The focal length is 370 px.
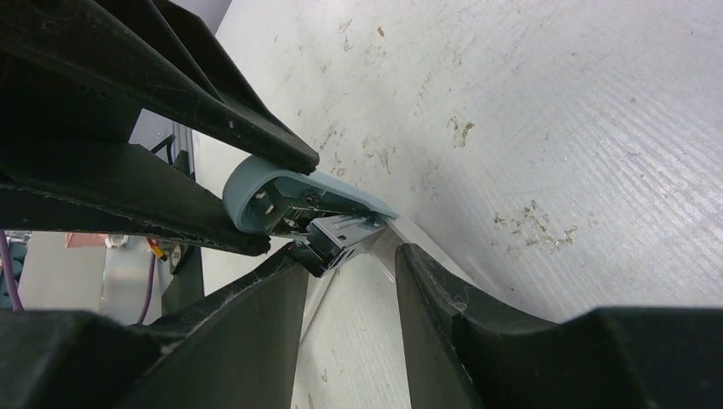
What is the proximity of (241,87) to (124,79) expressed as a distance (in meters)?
0.047

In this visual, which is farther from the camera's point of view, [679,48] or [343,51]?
[343,51]

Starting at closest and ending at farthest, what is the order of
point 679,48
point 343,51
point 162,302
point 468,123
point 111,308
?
point 679,48, point 468,123, point 343,51, point 162,302, point 111,308

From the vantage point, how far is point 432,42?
9.52 inches

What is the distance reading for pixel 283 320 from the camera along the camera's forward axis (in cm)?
9.9

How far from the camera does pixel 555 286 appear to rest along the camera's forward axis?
0.519 feet

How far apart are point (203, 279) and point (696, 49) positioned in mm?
469

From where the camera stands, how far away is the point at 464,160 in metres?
0.205

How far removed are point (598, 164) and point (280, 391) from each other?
15.0 centimetres

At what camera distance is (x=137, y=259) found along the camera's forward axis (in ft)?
2.332

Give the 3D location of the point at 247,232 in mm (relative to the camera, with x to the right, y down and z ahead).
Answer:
(-40, 10, 133)

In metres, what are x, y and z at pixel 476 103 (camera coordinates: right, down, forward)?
(0.066, -0.056, 0.207)

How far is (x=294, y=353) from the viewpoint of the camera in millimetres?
120

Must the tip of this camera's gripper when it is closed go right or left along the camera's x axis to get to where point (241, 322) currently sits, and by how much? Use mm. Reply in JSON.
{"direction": "left", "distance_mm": 20}

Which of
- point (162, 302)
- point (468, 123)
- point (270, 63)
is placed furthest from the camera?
point (162, 302)

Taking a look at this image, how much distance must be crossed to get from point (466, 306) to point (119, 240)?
2.983ft

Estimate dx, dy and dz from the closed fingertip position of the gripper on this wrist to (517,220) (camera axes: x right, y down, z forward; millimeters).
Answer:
(79, -10, 27)

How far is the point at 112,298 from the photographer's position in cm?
80.7

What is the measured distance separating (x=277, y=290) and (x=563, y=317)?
0.407 feet

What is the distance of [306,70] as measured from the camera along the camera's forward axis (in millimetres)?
361

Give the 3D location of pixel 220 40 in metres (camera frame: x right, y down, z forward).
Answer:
(-0.223, -0.264, 0.594)

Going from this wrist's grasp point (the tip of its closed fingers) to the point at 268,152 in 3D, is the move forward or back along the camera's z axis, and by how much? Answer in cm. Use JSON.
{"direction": "back", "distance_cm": 3.2}

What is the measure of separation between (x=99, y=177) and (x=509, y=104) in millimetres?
183

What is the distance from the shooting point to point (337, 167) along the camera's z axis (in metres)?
0.292

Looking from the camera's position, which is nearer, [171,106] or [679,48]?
[171,106]

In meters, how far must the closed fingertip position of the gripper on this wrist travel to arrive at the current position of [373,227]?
0.017

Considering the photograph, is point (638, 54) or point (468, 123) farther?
point (468, 123)
